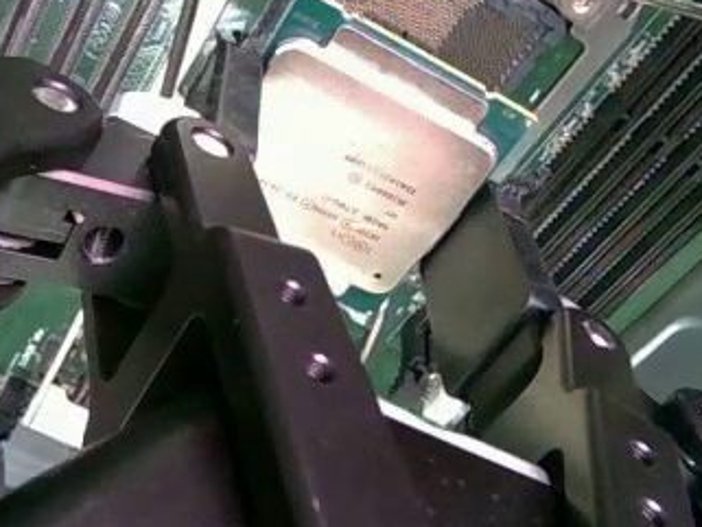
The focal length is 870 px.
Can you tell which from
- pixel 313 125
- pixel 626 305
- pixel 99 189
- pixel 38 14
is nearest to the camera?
pixel 99 189

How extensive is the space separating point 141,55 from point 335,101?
55 millimetres

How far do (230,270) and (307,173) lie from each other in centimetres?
6.7

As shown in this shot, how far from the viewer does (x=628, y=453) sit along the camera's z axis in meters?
0.096

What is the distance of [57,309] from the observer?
0.714 ft

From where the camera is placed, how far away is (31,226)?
9.8 centimetres

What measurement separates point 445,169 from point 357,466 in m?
0.085

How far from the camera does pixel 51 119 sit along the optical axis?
96mm

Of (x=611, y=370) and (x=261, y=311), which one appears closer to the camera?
(x=261, y=311)

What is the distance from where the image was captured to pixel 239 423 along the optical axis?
0.073m

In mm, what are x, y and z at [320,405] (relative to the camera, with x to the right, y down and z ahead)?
(-3, 12, 73)

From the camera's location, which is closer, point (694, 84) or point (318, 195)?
point (318, 195)

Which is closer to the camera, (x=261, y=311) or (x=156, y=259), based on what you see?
(x=261, y=311)

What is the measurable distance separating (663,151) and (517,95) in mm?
33

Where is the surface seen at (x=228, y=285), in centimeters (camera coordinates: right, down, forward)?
(-1.2, 0.2, 8.1)

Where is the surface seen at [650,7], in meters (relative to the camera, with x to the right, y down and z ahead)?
(0.058, -0.050, 0.169)

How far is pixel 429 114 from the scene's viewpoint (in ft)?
0.465

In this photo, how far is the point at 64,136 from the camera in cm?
9.5

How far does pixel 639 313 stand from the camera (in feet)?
0.705

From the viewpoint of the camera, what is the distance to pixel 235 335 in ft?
0.255

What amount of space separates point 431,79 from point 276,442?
8.7 cm

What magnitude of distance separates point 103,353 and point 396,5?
94mm

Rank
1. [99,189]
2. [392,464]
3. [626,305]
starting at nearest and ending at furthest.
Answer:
[392,464], [99,189], [626,305]
